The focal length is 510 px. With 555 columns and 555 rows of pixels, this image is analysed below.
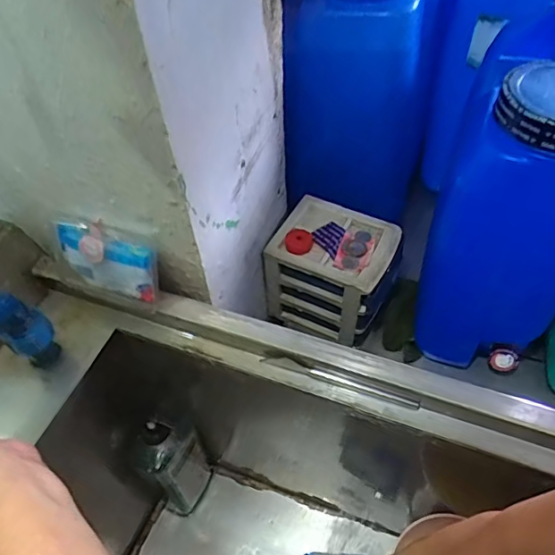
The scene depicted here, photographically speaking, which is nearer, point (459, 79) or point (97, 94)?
point (97, 94)

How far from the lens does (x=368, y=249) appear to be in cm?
71.7

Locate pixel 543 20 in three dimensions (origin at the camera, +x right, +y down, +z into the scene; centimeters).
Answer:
(31.6, -30.4, 60.8)

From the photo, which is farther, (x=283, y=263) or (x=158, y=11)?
(x=283, y=263)

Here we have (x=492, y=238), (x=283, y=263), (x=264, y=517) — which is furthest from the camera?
(x=264, y=517)

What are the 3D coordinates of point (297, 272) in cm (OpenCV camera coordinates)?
(2.9, -0.7, 71.0)

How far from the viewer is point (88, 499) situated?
2.478ft

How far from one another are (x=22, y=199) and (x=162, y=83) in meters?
0.26

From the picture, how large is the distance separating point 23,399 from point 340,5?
580mm

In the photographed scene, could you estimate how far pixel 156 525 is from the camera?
77.5cm

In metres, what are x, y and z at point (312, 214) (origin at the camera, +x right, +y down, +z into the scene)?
(0.055, -0.096, 0.785)

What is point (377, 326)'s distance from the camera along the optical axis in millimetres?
797

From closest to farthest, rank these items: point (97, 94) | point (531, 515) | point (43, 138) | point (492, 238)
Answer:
point (531, 515)
point (97, 94)
point (43, 138)
point (492, 238)

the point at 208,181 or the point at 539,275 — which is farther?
the point at 539,275

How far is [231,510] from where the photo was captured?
792 mm

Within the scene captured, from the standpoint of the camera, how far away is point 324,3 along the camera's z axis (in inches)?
26.48

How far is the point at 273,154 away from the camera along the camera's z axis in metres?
0.68

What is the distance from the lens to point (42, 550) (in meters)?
0.25

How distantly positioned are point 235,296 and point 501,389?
0.41 metres

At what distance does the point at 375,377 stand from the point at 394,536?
1.345 feet

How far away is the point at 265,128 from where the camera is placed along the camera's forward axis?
0.62m

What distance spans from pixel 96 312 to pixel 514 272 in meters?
0.49

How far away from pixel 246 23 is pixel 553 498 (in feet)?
1.59
